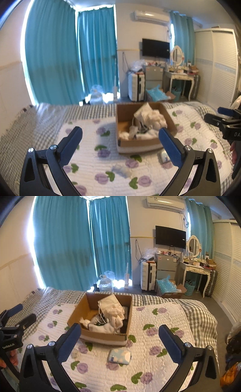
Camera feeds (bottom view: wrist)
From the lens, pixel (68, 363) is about 24.7 centimetres away.
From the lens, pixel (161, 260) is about 151.4 centimetres away.
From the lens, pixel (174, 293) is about 127.5 centimetres away.
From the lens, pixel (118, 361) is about 26.1 centimetres away.
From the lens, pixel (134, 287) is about 216.9 centimetres away.
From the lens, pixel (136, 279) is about 220.0 centimetres away.
